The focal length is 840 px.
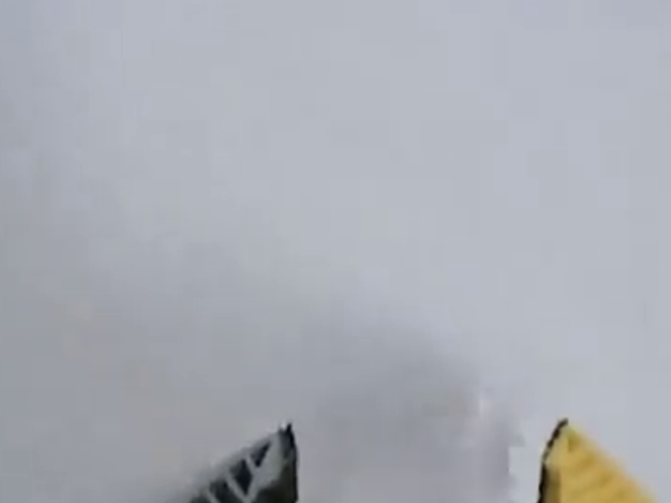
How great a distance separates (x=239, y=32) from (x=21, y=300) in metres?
0.061

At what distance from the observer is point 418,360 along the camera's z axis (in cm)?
14.0

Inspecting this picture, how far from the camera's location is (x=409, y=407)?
0.456 ft

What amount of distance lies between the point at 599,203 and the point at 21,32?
0.348 feet

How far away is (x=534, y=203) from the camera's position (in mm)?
141

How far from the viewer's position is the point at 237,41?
0.152 metres

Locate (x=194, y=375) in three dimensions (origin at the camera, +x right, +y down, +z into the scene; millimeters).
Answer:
(-24, 21, 145)

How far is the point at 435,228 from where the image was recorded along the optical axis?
0.142 metres

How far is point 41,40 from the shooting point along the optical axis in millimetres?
157

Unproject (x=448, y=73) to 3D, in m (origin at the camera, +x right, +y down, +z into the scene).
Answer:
(0.019, -0.030, 0.146)

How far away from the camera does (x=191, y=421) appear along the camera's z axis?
144mm

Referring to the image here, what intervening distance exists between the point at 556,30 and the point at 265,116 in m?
0.051

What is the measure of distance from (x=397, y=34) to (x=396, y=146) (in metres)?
0.019

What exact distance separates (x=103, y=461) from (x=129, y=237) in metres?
0.039

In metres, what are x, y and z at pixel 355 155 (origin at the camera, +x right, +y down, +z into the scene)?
(0.003, -0.016, 0.146)

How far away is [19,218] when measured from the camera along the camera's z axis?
0.501 ft

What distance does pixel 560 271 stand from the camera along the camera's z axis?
0.456ft
